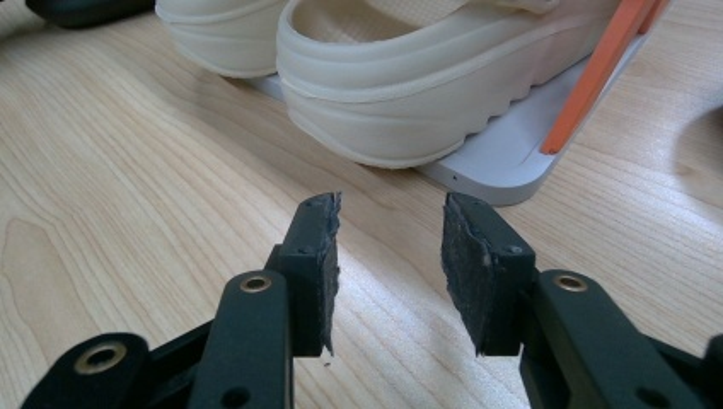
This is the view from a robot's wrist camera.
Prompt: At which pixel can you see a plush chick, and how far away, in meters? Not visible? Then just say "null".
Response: null

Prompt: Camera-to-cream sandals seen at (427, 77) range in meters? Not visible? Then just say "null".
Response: Somewhere near 0.126 meters.

